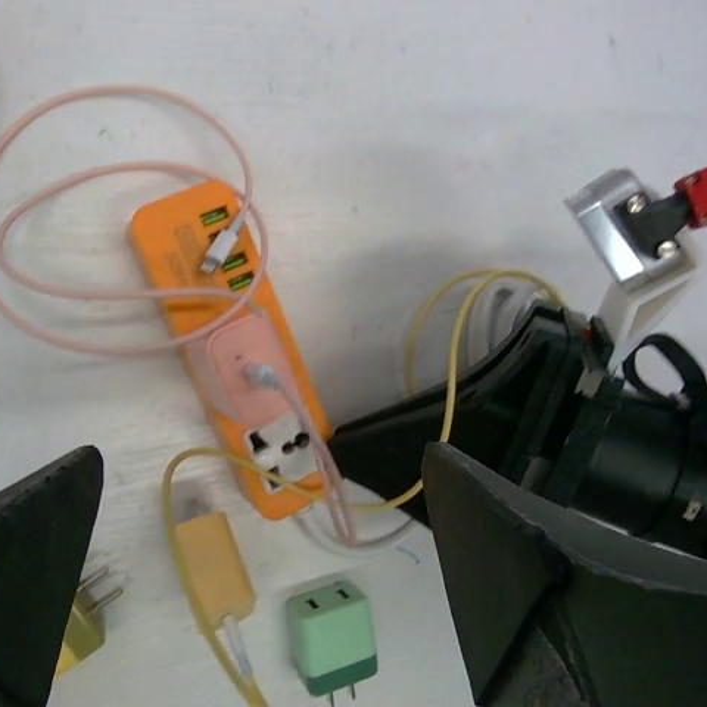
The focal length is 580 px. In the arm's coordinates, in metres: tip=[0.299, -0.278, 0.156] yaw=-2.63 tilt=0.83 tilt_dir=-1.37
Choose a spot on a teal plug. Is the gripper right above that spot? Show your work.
Teal plug: at (330, 617)
Going straight down, the gripper lands at: (182, 389)
Gap right in the picture ≈ 0.071 m
Gap up in the picture ≈ -0.119 m
Picture right, in the arm's axes = (cos(yaw), sin(yaw)) = (cos(-2.63), sin(-2.63)) = (-0.872, -0.490)
Picture up, in the arm's axes = (-sin(yaw), cos(yaw)) = (0.490, -0.872)
Move = gap right · picture right + gap up · picture up = 0.071 · (-0.872, -0.490) + (-0.119) · (0.490, -0.872) = (-0.120, 0.069) m
New position = tip + move = (0.299, -0.278) + (-0.120, 0.069) = (0.179, -0.209) m
Length of the move = √((-0.120)² + 0.069²) = 0.138 m
Lined up (within 0.02 m)? 0.138 ≥ 0.02, so no
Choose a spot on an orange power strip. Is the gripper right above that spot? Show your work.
Orange power strip: at (173, 229)
Going straight down, the gripper lands at: (182, 389)
Gap right in the picture ≈ -0.008 m
Gap up in the picture ≈ 0.074 m
Picture right, in the arm's axes = (cos(yaw), sin(yaw)) = (cos(-2.63), sin(-2.63)) = (-0.872, -0.490)
Picture up, in the arm's axes = (-sin(yaw), cos(yaw)) = (0.490, -0.872)
Move = gap right · picture right + gap up · picture up = -0.008 · (-0.872, -0.490) + 0.074 · (0.490, -0.872) = (0.043, -0.061) m
New position = tip + move = (0.299, -0.278) + (0.043, -0.061) = (0.342, -0.339) m
Length of the move = √(0.043² + (-0.061)²) = 0.075 m
Lined up (within 0.02 m)? 0.075 ≥ 0.02, so no
